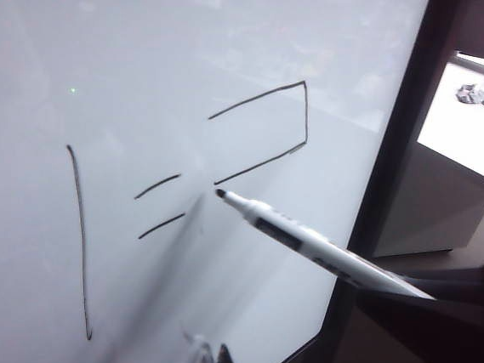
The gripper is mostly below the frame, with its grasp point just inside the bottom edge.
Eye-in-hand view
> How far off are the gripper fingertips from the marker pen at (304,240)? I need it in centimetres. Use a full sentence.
The separation between the fingertips and the marker pen at (304,240) measures 12.0 centimetres.
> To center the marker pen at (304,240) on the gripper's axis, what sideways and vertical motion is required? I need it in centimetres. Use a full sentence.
To center the marker pen at (304,240) on the tool axis, the gripper moves 3.7 centimetres right and 3.7 centimetres down.
